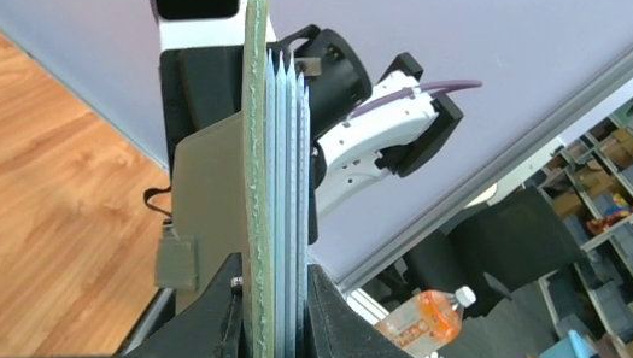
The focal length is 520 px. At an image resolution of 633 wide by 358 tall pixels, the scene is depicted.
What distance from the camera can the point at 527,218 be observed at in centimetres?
267.6

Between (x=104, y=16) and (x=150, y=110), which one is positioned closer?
(x=104, y=16)

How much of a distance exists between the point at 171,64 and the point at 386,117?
28.2cm

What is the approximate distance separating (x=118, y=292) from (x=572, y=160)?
6.49m

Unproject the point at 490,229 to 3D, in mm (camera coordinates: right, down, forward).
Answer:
(888, 264, 2730)

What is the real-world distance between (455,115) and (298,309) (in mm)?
460

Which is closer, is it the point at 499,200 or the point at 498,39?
the point at 498,39

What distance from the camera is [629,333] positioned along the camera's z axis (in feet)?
14.03

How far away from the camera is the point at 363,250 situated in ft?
3.22

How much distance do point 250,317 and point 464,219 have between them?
9.482 ft

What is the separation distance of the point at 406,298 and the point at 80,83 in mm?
2110

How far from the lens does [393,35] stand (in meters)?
0.82

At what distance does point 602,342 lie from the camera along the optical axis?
4.22 m

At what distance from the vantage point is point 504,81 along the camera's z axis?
82.4 cm

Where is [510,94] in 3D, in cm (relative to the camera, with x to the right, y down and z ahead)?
(29.9, -13.0, 83.0)

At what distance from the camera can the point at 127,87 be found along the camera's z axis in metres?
0.91

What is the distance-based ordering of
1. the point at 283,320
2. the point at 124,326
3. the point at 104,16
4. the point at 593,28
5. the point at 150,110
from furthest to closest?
the point at 150,110
the point at 104,16
the point at 593,28
the point at 124,326
the point at 283,320

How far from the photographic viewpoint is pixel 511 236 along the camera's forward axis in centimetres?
264.1

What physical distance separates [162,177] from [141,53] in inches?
8.56

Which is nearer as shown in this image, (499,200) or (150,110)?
(150,110)

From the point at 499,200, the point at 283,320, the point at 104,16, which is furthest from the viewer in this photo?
the point at 499,200

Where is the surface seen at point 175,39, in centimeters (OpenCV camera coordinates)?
(-7.0, -6.9, 25.5)

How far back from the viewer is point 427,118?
525mm
